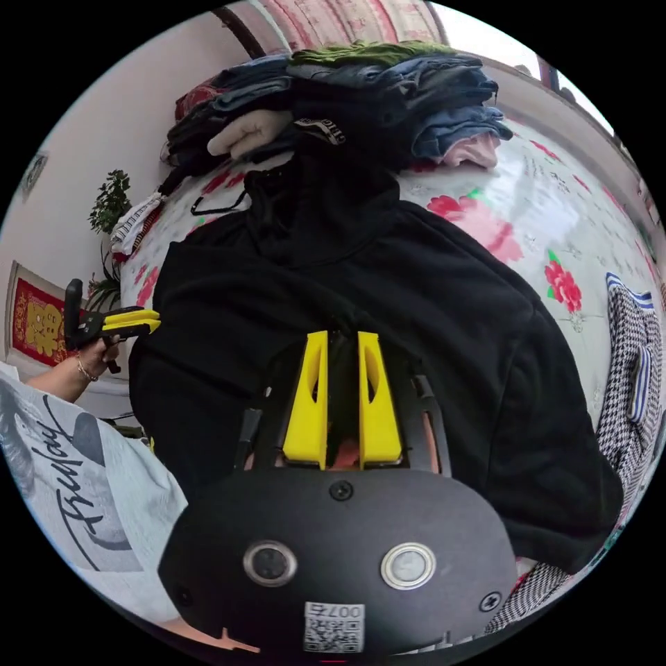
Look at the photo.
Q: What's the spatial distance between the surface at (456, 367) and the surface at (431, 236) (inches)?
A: ~6.2 inches.
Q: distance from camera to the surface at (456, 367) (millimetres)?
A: ~170 millimetres.
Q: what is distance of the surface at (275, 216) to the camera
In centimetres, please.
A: ~26.2 centimetres.
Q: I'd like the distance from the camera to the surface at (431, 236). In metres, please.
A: ~0.202 metres.
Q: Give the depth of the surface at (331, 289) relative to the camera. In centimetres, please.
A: ~22.7 centimetres.
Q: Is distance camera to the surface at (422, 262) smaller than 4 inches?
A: No.
